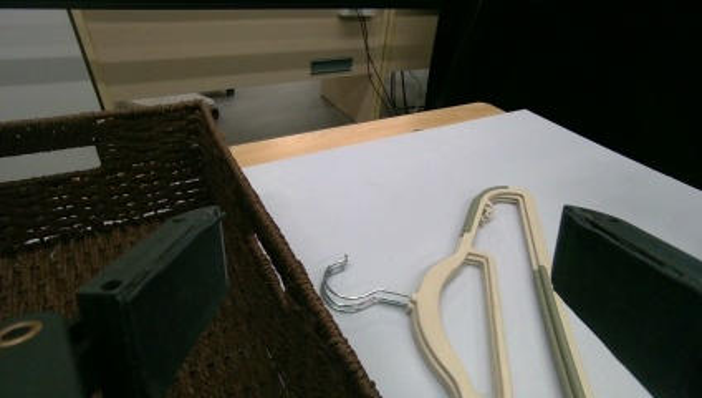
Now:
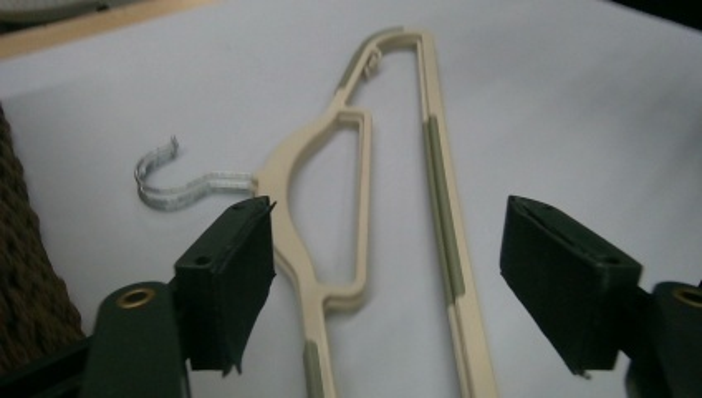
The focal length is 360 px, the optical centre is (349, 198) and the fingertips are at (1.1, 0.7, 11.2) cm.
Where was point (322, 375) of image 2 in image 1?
out of view
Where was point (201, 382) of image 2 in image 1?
out of view
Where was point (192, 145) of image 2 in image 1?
[356, 261]
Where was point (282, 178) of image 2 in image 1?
[434, 302]
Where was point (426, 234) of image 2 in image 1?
[550, 365]
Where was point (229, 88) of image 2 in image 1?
[378, 218]
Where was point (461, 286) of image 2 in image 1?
out of view
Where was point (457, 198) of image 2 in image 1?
[572, 338]
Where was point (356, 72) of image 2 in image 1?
[476, 220]
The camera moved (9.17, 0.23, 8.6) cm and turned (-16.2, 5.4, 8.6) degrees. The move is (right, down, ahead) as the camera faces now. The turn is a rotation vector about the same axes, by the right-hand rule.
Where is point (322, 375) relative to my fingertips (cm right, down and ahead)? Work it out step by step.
Same point in image 1: out of view, so can't triangulate
Estimated depth: about 17.0 cm
Right of the camera = (x - centre x) * depth / focal length = (322 - 349) * 17.0 / 360 = -1.3 cm
Down from the camera = (y - centre y) * depth / focal length = (375 - 198) * 17.0 / 360 = 8.4 cm
Offset = (right, down, depth) - fingertips = (-1.3, 8.4, 17.0) - (1.1, 0.7, 11.2) = (-2.4, 7.7, 5.8) cm
Would closing now pinch that exact spot? no
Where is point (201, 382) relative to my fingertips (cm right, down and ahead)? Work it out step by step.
Same point in image 1: out of view, so can't triangulate
Estimated depth: about 16.8 cm
Right of the camera = (x - centre x) * depth / focal length = (201 - 349) * 16.8 / 360 = -6.9 cm
Down from the camera = (y - centre y) * depth / focal length = (382 - 198) * 16.8 / 360 = 8.6 cm
Offset = (right, down, depth) - fingertips = (-6.9, 8.6, 16.8) - (1.1, 0.7, 11.2) = (-8.0, 7.9, 5.6) cm
Would closing now pinch that exact spot? no
